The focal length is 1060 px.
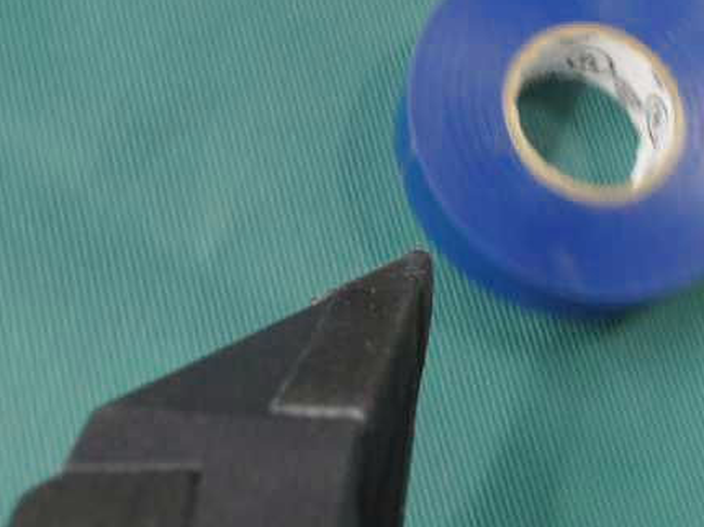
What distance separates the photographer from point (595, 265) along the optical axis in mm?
204

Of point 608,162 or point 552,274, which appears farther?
point 608,162

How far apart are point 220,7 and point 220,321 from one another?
69mm

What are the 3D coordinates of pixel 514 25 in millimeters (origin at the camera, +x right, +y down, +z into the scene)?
(33, -49, 216)

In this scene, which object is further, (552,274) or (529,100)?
(529,100)

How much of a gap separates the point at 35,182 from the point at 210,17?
0.051m

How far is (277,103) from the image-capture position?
0.742ft

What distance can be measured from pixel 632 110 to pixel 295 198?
0.075 metres

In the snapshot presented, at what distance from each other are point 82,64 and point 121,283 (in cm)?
4.8

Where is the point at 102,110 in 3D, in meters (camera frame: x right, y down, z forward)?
(-0.051, -0.032, 0.222)

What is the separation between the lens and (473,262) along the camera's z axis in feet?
0.690

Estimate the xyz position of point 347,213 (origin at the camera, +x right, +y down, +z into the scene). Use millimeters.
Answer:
(-1, -10, 221)

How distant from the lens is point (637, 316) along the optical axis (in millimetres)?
221

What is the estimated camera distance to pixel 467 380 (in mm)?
214

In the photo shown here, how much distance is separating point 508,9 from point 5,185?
10.8 cm

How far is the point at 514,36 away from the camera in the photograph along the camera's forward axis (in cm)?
21.6

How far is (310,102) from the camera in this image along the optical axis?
0.227 meters

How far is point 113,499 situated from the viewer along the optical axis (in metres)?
0.081

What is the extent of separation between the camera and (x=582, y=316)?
0.710ft
